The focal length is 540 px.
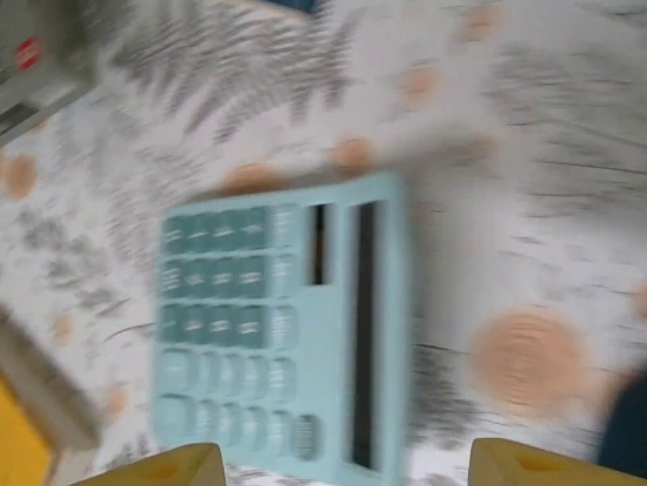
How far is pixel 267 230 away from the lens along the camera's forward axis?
23.4 centimetres

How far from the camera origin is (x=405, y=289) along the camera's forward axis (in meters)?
0.20

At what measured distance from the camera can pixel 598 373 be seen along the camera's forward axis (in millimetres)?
192

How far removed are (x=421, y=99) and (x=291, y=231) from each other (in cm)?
8.1

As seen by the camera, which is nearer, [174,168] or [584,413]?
[584,413]

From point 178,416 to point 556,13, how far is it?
0.786 ft

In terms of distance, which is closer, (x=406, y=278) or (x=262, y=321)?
(x=406, y=278)

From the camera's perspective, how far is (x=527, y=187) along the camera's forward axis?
212 mm

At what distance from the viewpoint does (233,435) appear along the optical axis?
9.10 inches

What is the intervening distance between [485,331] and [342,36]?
151mm

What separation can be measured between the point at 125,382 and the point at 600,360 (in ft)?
0.76

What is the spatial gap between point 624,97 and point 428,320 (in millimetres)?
114

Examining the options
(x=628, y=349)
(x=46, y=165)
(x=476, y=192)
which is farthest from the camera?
(x=46, y=165)

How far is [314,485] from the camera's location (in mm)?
233

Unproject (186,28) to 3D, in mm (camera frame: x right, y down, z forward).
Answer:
(-75, -118, 301)

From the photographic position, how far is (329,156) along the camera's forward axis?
0.25 m

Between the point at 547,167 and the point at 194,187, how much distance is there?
0.17 metres

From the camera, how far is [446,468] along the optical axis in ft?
0.69

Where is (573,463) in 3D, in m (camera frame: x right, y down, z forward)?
(0.037, 0.033, 0.077)

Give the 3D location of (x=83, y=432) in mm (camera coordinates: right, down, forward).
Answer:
(-130, 103, 289)

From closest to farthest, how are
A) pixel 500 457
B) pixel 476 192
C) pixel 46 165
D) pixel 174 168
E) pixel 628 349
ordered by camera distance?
pixel 500 457
pixel 628 349
pixel 476 192
pixel 174 168
pixel 46 165

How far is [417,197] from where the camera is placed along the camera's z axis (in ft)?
0.76

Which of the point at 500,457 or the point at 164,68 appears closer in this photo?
the point at 500,457
